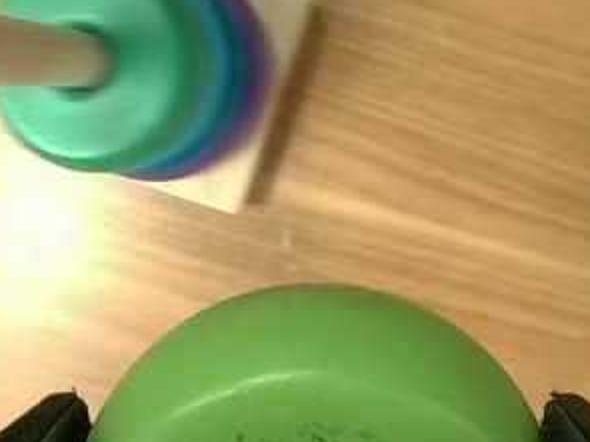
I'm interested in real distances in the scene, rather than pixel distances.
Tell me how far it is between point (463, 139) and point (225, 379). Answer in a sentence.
Point (463, 139) and point (225, 379) sit about 8.9 inches from each other.

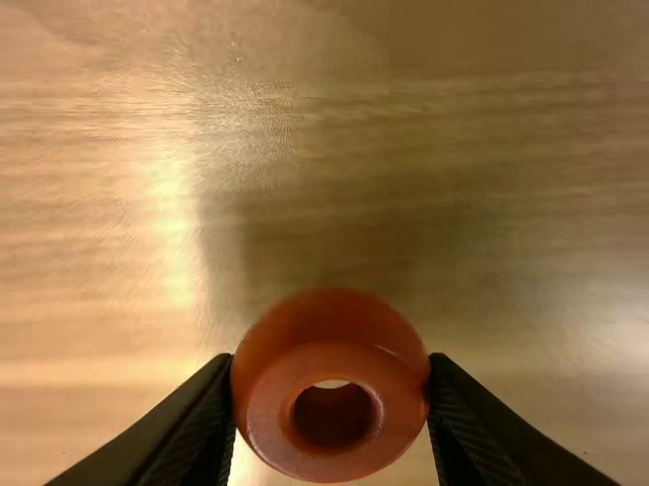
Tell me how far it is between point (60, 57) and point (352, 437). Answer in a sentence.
Point (60, 57) and point (352, 437) sit about 4.0 inches from each other.

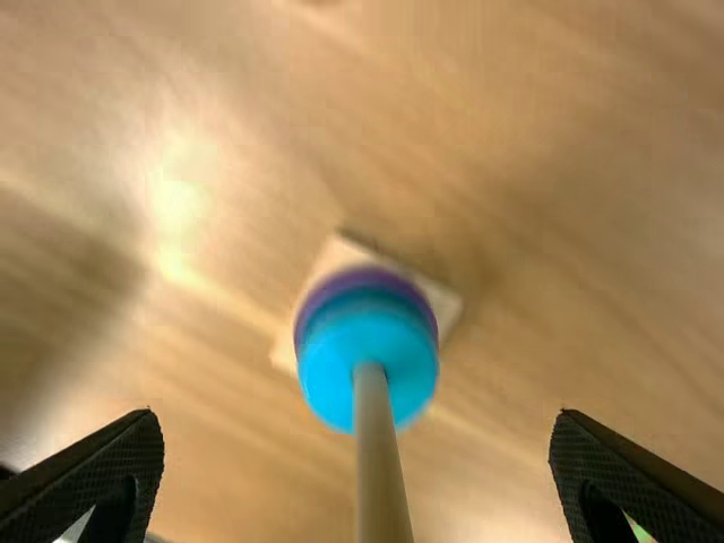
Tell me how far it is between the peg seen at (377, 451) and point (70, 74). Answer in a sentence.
The peg seen at (377, 451) and point (70, 74) sit about 9.9 inches from each other.

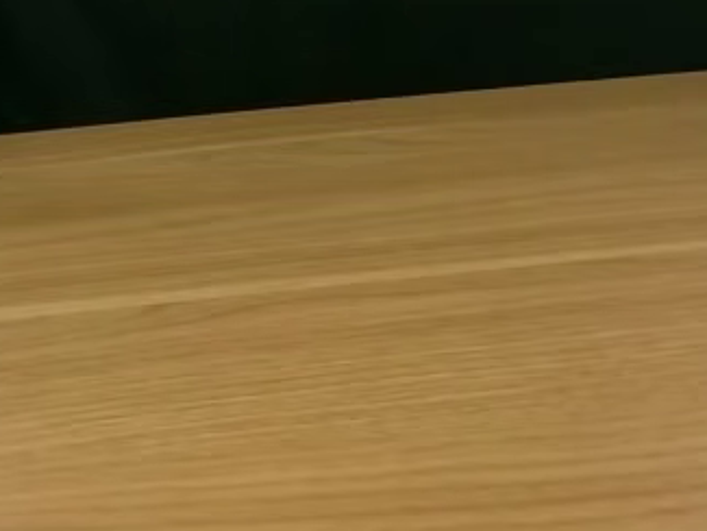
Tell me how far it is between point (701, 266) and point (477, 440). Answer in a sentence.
Point (701, 266) and point (477, 440) sit about 6.7 inches from each other.

